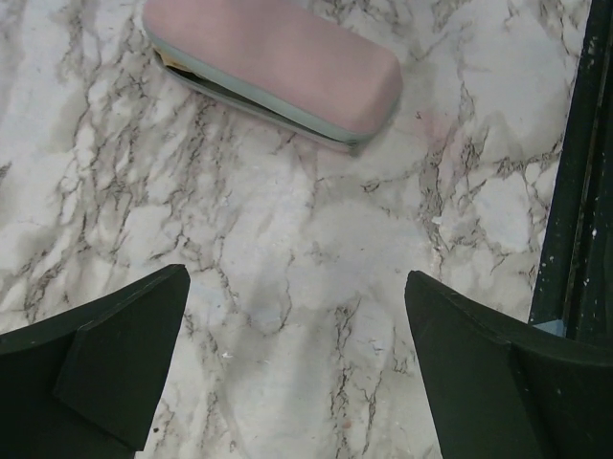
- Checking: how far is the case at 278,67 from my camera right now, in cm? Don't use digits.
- Twenty-three centimetres.
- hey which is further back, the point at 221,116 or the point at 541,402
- The point at 221,116.
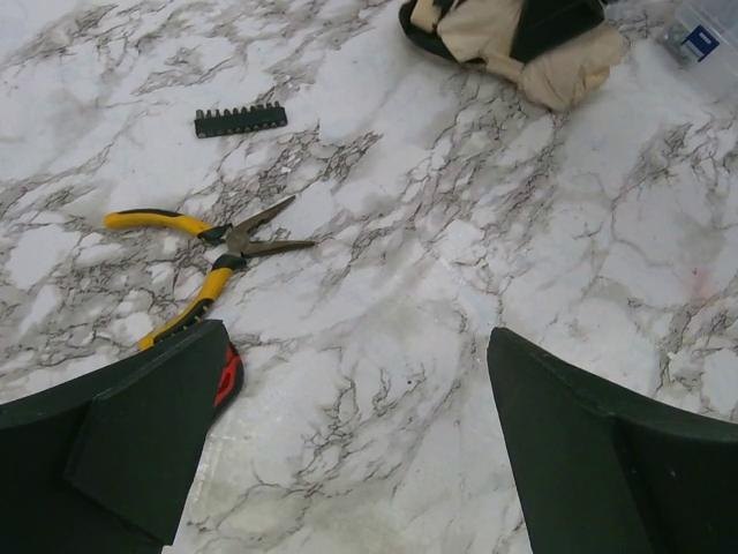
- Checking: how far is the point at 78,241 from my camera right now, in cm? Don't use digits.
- Thirty-five centimetres.
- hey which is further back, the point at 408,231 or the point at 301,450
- The point at 408,231.
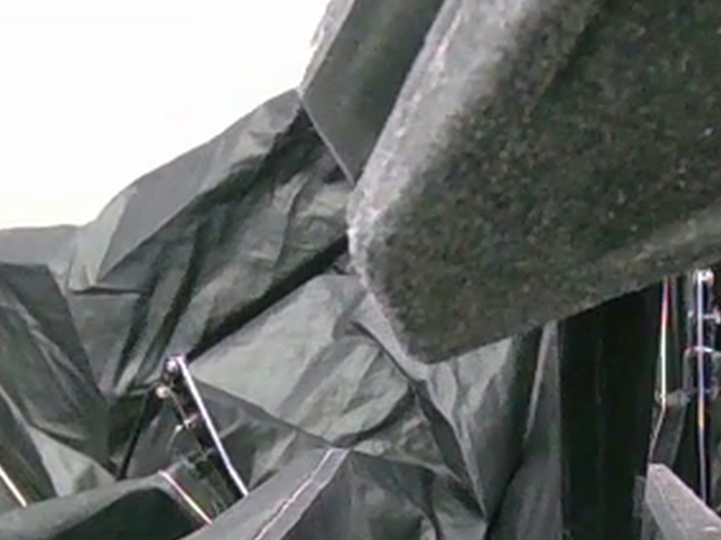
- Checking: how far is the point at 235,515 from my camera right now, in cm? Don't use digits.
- Thirteen centimetres.
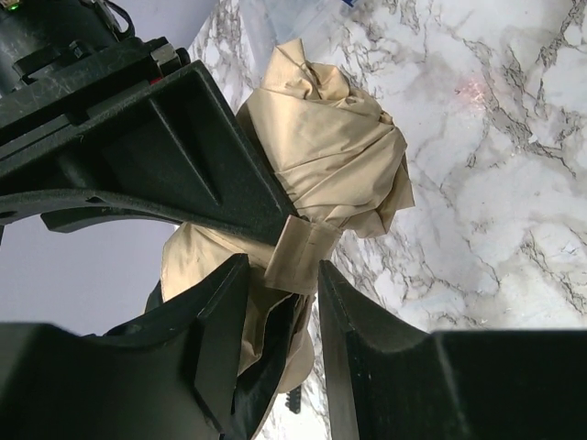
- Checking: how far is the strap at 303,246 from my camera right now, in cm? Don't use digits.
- Fifteen centimetres.
